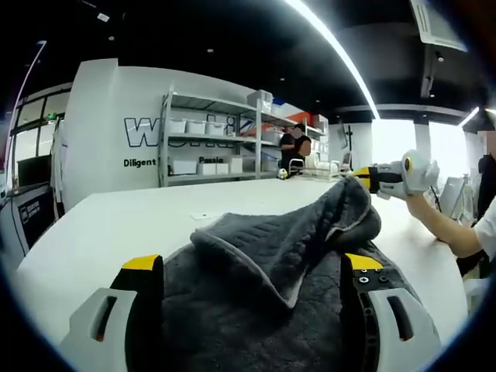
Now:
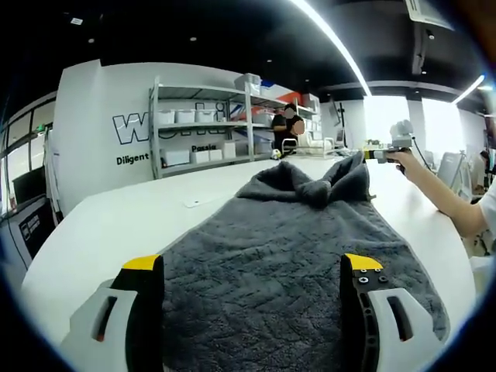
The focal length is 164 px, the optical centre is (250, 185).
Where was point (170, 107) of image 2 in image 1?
[182, 116]
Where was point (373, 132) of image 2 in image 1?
[379, 157]
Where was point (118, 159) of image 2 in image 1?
[126, 161]
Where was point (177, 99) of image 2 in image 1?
[190, 109]
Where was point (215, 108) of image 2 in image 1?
[226, 121]
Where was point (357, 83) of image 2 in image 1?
[366, 105]
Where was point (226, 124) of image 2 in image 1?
[235, 139]
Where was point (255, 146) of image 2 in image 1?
[262, 164]
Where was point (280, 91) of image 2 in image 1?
[291, 110]
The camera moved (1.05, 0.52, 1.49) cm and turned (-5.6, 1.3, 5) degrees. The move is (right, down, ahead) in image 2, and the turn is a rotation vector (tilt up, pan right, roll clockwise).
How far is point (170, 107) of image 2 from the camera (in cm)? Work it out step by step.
Match in image 1: (182, 116)
Lens distortion: too large to triangulate
Estimated depth: about 227.8 cm
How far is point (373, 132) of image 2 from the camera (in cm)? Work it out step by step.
Match in image 1: (379, 157)
Lens distortion: too large to triangulate
Estimated depth: about 423.4 cm
